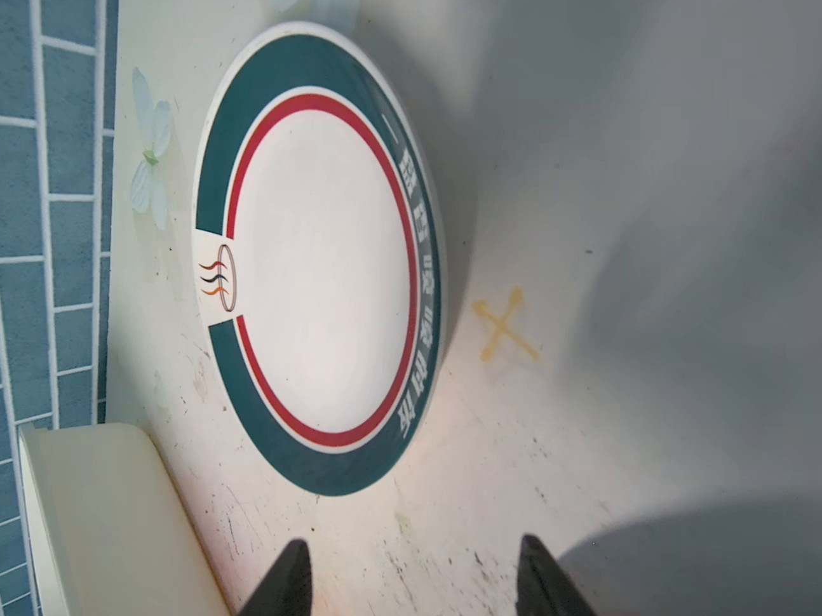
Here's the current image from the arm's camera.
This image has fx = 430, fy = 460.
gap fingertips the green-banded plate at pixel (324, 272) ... 0.128 metres
